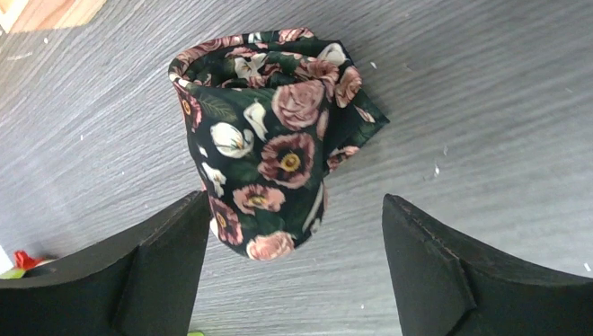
Question: depth of pixel (40, 9)
No need to be exact.
Answer: Measured from the camera, pixel (40, 9) is 20 centimetres away.

Question: Let me know whether pixel (343, 96) is farther from the camera than 28 centimetres. Answer yes or no.
Answer: no

Question: Does pixel (146, 14) appear deeper in the image than pixel (252, 89)? Answer yes or no.
Answer: yes

Question: Camera distance of pixel (341, 261)? No need to be exact.
Answer: In this image, the depth of pixel (341, 261) is roughly 23 centimetres.

